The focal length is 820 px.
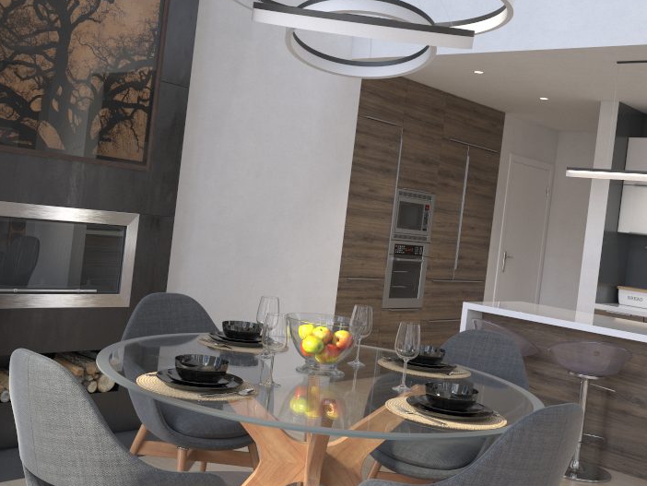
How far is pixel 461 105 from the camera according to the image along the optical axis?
732 centimetres

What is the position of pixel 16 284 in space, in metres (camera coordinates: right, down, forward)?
(-1.49, 0.20, 3.96)

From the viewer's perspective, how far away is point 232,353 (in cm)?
299

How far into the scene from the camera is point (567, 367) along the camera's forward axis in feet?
15.4

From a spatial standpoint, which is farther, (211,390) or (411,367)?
(411,367)

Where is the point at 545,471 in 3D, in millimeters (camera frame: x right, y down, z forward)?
(580, 598, 2157)

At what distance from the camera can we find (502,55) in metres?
5.41

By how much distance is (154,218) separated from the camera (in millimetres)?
4519

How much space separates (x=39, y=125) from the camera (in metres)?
3.92

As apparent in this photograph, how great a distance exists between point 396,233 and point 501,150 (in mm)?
1815

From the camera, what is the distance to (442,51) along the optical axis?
5.58 m

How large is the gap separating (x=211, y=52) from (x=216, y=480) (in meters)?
3.52

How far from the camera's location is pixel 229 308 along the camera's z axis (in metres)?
5.46

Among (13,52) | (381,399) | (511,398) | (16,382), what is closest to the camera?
(16,382)

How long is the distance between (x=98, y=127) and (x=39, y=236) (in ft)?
2.06

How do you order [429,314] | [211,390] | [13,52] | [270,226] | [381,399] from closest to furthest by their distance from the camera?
[211,390] → [381,399] → [13,52] → [270,226] → [429,314]

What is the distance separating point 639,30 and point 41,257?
3.54 metres

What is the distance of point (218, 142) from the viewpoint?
523 centimetres

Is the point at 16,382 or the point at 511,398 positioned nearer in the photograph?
the point at 16,382

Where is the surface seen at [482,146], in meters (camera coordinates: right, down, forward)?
(1.49, -0.91, 7.67)

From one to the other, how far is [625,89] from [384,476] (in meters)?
4.01

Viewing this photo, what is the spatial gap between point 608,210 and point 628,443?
238 centimetres

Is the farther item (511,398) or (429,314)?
(429,314)
